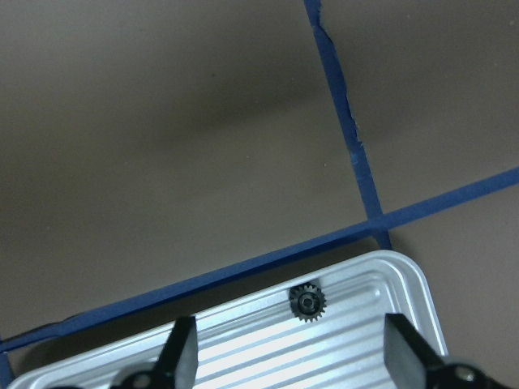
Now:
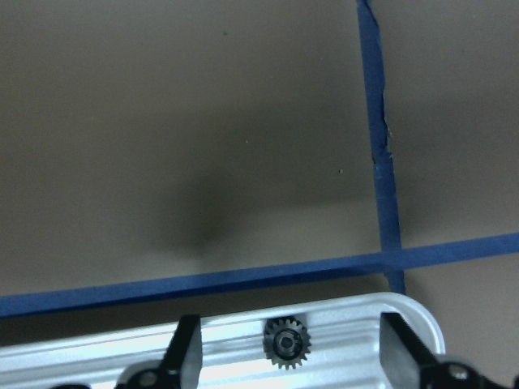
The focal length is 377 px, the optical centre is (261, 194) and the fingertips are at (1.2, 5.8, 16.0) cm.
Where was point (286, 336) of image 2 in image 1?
[306, 298]
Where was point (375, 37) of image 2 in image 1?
[331, 52]
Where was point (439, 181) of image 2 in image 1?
[403, 156]
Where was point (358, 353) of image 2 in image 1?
[363, 300]
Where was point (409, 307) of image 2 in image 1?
[397, 258]
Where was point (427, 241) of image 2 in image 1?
[402, 204]
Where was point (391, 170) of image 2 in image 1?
[364, 155]
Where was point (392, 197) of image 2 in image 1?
[368, 176]
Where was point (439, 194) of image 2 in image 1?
[405, 166]
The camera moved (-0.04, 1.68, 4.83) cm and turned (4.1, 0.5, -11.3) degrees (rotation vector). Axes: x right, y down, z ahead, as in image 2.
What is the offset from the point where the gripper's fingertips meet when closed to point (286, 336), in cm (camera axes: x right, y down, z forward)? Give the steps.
Same point in image 1: (306, 298)
Lens distortion: small
Corrected for the turn = (306, 298) rotated by (-4.1, -0.5, 11.3) degrees = (279, 334)
Shift in x = 279 − 286 = -7 px, too small to triangulate
Depth by eye ≈ 16.7 cm
Right of the camera = (x − centre x) × depth ÷ focal length = (286 − 261) × 16.7 ÷ 377 = 1.1 cm
Down from the camera = (y − centre y) × depth ÷ focal length = (336 − 194) × 16.7 ÷ 377 = 6.3 cm
Offset = (right, down, depth) − fingertips = (1.1, 6.3, 16.7) − (1.2, 5.8, 16.0) = (-0.1, 0.5, 0.7) cm
Between the fingers? maybe
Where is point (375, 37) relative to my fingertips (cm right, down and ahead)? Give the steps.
Same point in image 1: (331, 52)
Lens distortion: small
Corrected for the turn = (331, 52) rotated by (-4.1, -0.5, 11.3) degrees = (349, 98)
Shift in y = 98 − 37 = 61 px
Pixels from centre = 98 − 194 = -96 px
Depth = (focal length × move down − pixels from centre × move ahead) ÷ shift = (377 × 1.68 − (-96) × 4.83) ÷ 61 = (633.36 − (-463.68)) ÷ 61 = 1097.04 ÷ 61 = 18.0 cm
Right of the camera = (x − centre x) × depth ÷ focal length = (375 − 261) × 18.0 ÷ 377 = 5.4 cm
Down from the camera = (y − centre y) × depth ÷ focal length = (37 − 194) × 18.0 ÷ 377 = -7.5 cm
Offset = (right, down, depth) − fingertips = (5.4, -7.5, 18.0) − (1.2, 5.8, 16.0) = (4.2, -13.3, 2.0) cm
Between the fingers? no
